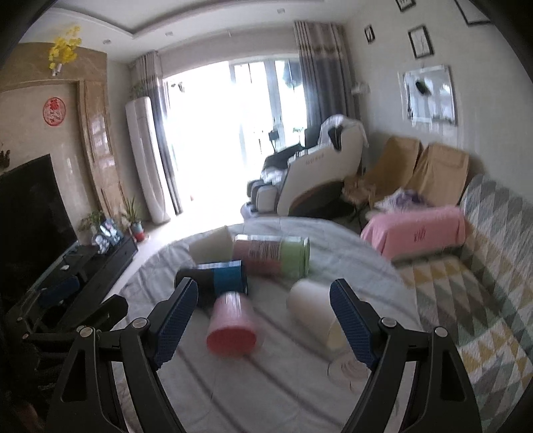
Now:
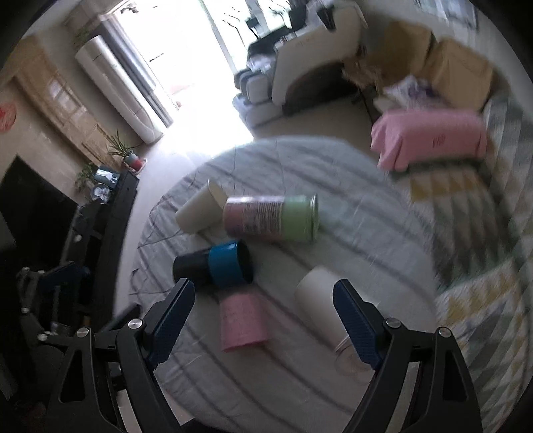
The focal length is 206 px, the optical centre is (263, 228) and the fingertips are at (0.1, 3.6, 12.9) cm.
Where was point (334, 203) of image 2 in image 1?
[323, 255]
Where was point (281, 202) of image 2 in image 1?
[281, 239]
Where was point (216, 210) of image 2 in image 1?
[226, 244]
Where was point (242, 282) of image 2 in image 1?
[241, 291]
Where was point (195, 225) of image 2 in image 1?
[202, 257]
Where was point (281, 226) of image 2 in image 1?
[280, 255]
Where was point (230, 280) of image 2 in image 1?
[230, 288]
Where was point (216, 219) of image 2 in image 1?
[222, 254]
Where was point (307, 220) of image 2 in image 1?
[301, 254]
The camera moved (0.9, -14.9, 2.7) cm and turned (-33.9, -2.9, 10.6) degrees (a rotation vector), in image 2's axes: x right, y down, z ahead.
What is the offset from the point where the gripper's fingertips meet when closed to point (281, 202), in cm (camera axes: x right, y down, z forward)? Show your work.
Same point in image 1: (281, 239)
Lens distortion: small
With the camera's turn undone = (281, 239) rotated by (33.9, 2.9, -10.6) degrees = (285, 100)
Shift in y = 100 - 202 = -102 px
Pixels from centre = 100 - 228 = -128 px
Depth = (focal length * move down - pixels from centre * move ahead) / shift = (206 * (-14.9) - (-128) * 2.7) / (-102) = (-3069.4 - (-345.6)) / (-102) = -2723.8 / (-102) = 26.7 cm
Right of the camera = (x - centre x) * depth / focal length = (281 - 263) * 26.7 / 206 = 2.3 cm
Down from the camera = (y - centre y) * depth / focal length = (202 - 228) * 26.7 / 206 = -3.4 cm
From the fingertips = (right, down, depth) - fingertips = (2.3, -3.4, 26.7) - (0.1, 3.6, 12.9) = (2.2, -7.0, 13.8) cm
If I closed now, would that point be between the fingertips? no
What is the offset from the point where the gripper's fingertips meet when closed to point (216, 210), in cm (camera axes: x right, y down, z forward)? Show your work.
Same point in image 1: (226, 244)
Lens distortion: small
With the camera's turn undone = (226, 244) rotated by (33.9, 2.9, -10.6) degrees = (224, 120)
Shift in y = 120 - 210 = -90 px
Pixels from centre = 120 - 228 = -108 px
Depth = (focal length * move down - pixels from centre * move ahead) / shift = (206 * (-14.9) - (-108) * 2.7) / (-90) = (-3069.4 - (-291.6)) / (-90) = -2777.8 / (-90) = 30.9 cm
Right of the camera ~ -7.2 cm
Down from the camera ~ -2.8 cm
From the fingertips = (right, down, depth) - fingertips = (-7.2, -2.8, 30.9) - (0.1, 3.6, 12.9) = (-7.3, -6.4, 18.0) cm
If I closed now, would that point be between the fingertips? no
